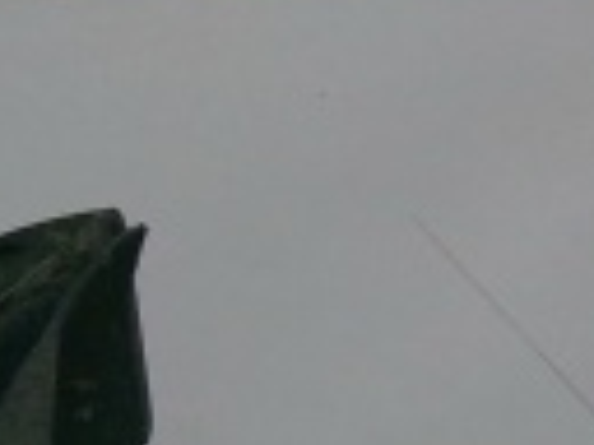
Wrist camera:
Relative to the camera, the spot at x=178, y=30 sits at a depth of 384 mm.
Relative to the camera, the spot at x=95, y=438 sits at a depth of 86 mm.
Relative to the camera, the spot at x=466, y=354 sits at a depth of 233 mm.
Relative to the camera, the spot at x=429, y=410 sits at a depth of 220 mm.
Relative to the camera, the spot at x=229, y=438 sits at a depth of 220 mm.
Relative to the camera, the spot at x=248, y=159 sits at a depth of 309 mm.
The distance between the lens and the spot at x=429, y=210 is 281 mm.
